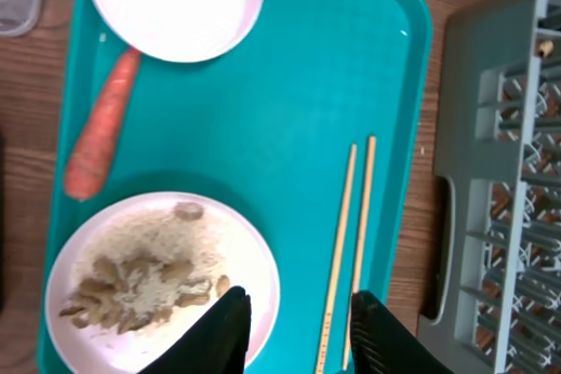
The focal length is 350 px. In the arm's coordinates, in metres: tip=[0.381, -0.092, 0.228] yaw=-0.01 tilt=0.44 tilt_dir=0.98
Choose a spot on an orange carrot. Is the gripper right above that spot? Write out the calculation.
Orange carrot: pixel (101, 125)
Where the gripper would land: (236, 195)
Gap right in the image: about -0.104 m
Gap up in the image: about 0.059 m
Image right, in the arm's axes = (cos(yaw), sin(yaw)) = (cos(-0.01), sin(-0.01)) = (1.000, -0.010)
Image up, in the arm's axes = (-sin(yaw), cos(yaw)) = (0.010, 1.000)
Move = gap right * image right + gap up * image up = -0.104 * (1.000, -0.010) + 0.059 * (0.010, 1.000) = (-0.103, 0.060) m
Target = tip + move = (0.381, -0.092) + (-0.103, 0.060) = (0.278, -0.032) m
Length of the move = sqrt((-0.103)^2 + 0.060^2) = 0.119 m
Lined up (within 0.02 m)? 0.119 >= 0.02, so no
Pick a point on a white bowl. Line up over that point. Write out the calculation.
White bowl: pixel (176, 16)
Where the gripper would land: (236, 195)
Gap right in the image: about -0.047 m
Gap up in the image: about 0.148 m
Image right, in the arm's axes = (cos(yaw), sin(yaw)) = (cos(-0.01), sin(-0.01)) = (1.000, -0.010)
Image up, in the arm's axes = (-sin(yaw), cos(yaw)) = (0.010, 1.000)
Move = gap right * image right + gap up * image up = -0.047 * (1.000, -0.010) + 0.148 * (0.010, 1.000) = (-0.046, 0.148) m
Target = tip + move = (0.381, -0.092) + (-0.046, 0.148) = (0.335, 0.056) m
Length of the move = sqrt((-0.046)^2 + 0.148^2) = 0.155 m
Lined up before moving (within 0.02 m)? 0.155 >= 0.02, so no
